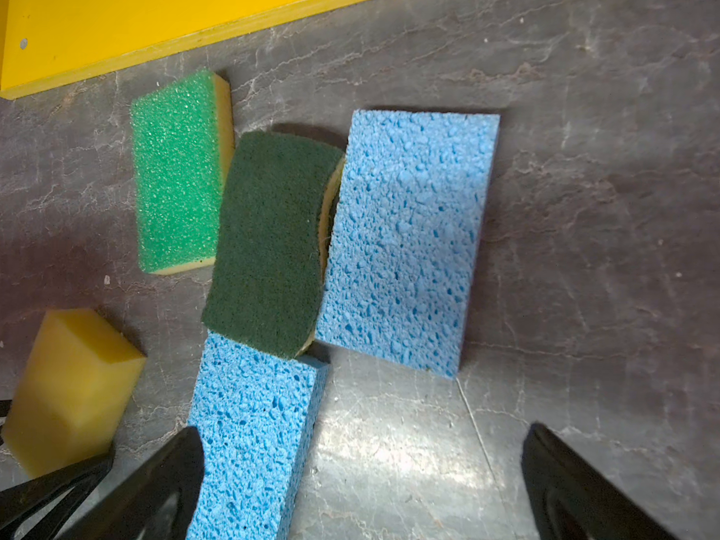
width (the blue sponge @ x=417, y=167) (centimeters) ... 7.3
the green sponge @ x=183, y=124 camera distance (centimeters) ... 21.3
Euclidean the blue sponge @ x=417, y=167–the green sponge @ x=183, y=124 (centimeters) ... 15.5
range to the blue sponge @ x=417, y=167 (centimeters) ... 16.6
